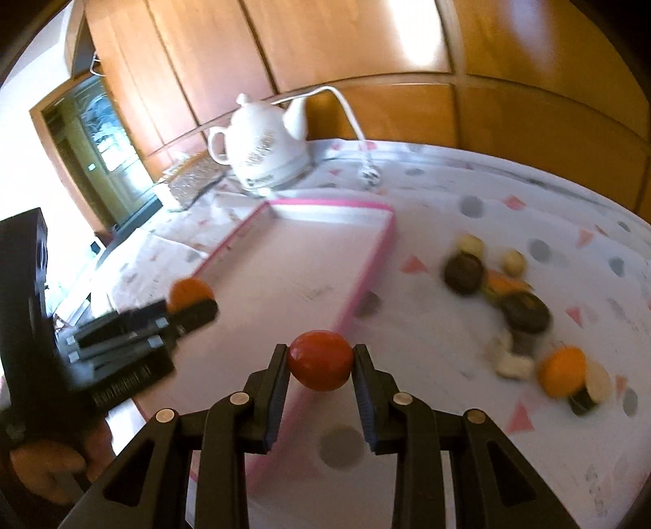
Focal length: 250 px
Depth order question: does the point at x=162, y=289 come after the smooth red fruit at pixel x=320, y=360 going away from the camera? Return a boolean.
true
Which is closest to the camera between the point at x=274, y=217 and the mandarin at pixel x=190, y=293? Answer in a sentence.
For the point at x=274, y=217 versus the mandarin at pixel x=190, y=293, closer to the camera is the mandarin at pixel x=190, y=293.
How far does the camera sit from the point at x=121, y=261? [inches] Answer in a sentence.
The distance from the camera to the point at x=121, y=261 is 19.0 in.
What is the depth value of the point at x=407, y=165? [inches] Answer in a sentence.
From where the picture was taken, the point at x=407, y=165 is about 14.6 in away.
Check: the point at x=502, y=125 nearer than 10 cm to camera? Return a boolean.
false
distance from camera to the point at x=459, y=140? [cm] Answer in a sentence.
Relative to the camera, the point at x=459, y=140 sits at a depth of 32.6 cm.
